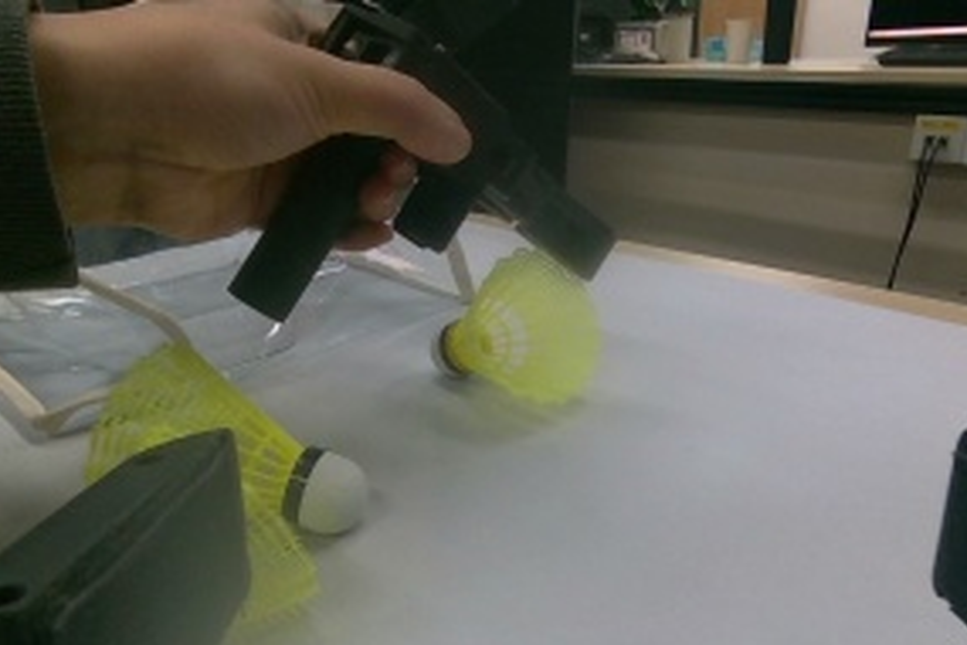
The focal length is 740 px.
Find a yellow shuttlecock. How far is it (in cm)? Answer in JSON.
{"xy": [527, 327], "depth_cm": 31.5}
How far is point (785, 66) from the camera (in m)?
1.513
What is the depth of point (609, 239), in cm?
31.0
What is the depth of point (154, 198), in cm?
23.5
